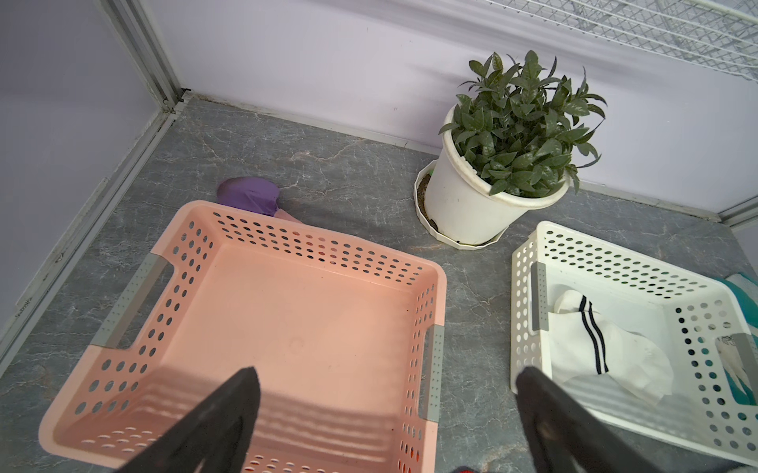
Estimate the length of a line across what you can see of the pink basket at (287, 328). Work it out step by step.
Actual size ≈ 30.3 cm
Edge pixels: (97, 330), (441, 352)
Apparent size = √((441 - 97)² + (352 - 330)²) = 345 px
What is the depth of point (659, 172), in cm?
52.1
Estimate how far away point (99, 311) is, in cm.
30.0
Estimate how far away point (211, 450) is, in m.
0.072
